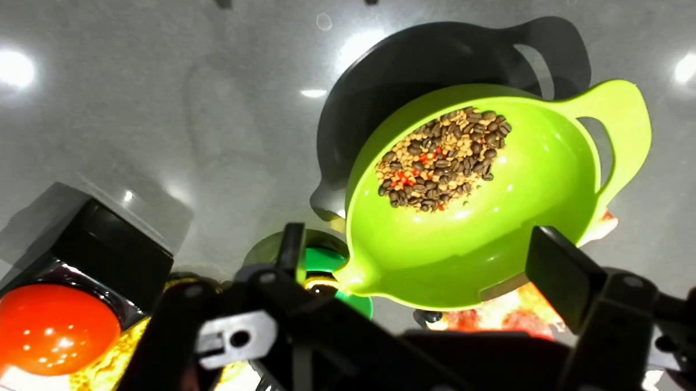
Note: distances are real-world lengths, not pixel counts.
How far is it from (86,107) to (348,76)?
0.676 feet

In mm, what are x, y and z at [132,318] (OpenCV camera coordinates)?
(-176, 101, 339)

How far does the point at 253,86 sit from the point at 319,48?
0.060 meters

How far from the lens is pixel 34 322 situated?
0.300 m

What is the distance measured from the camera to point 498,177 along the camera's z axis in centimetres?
37.7

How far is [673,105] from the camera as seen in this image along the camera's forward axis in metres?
0.374

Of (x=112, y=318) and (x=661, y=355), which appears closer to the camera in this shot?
(x=661, y=355)

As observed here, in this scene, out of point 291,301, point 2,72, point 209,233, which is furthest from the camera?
point 209,233

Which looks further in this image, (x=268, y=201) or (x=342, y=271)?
(x=268, y=201)

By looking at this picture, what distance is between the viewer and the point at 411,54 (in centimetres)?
32.7

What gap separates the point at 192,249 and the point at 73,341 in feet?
0.407

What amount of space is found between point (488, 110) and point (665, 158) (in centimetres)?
20.8

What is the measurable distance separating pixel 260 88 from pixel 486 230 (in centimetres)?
23.9

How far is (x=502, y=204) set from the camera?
0.384 metres

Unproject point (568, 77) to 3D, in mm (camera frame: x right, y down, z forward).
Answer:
(184, -99, 350)

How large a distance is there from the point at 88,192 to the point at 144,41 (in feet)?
0.487

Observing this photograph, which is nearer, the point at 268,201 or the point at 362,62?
the point at 362,62

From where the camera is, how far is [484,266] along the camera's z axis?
1.242 feet

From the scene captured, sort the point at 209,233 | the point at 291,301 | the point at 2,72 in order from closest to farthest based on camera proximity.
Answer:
the point at 291,301, the point at 2,72, the point at 209,233

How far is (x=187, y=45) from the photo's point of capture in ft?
1.003

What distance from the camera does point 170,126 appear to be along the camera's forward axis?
33.7cm

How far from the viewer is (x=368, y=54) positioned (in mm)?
323

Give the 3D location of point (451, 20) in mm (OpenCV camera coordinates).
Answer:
(78, -132, 316)
